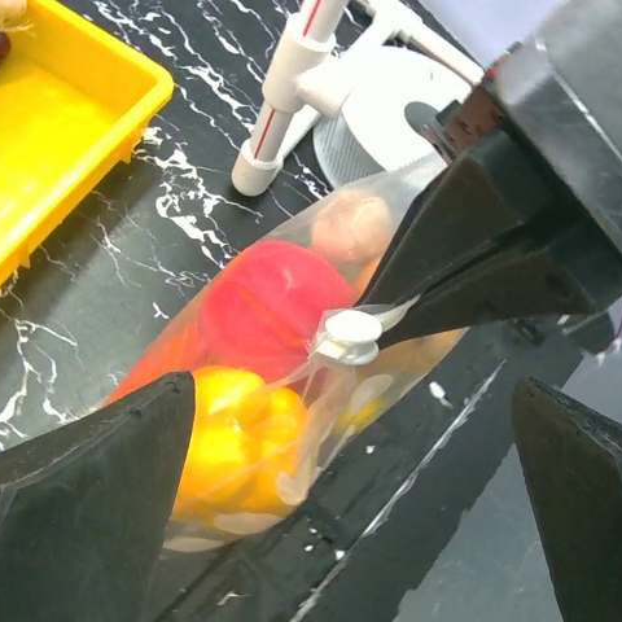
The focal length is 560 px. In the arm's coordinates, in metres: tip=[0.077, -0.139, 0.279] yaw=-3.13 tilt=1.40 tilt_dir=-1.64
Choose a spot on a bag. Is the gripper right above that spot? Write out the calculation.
Bag: pixel (271, 340)
Where the gripper would land: (256, 459)
Gap right in the picture ~ -0.002 m
Gap up in the picture ~ 0.045 m
Picture right, in the arm's axes = (cos(yaw), sin(yaw)) = (cos(-3.13), sin(-3.13)) = (-1.000, -0.012)
Picture up, in the arm's axes = (-sin(yaw), cos(yaw)) = (0.012, -1.000)
Move = gap right * picture right + gap up * picture up = -0.002 * (-1.000, -0.012) + 0.045 * (0.012, -1.000) = (0.003, -0.045) m
Target = tip + move = (0.077, -0.139) + (0.003, -0.045) = (0.080, -0.184) m
Distance to move = sqrt(0.003**2 + (-0.045)**2) = 0.045 m
Lined up (within 0.02 m)? 0.045 >= 0.02, so no
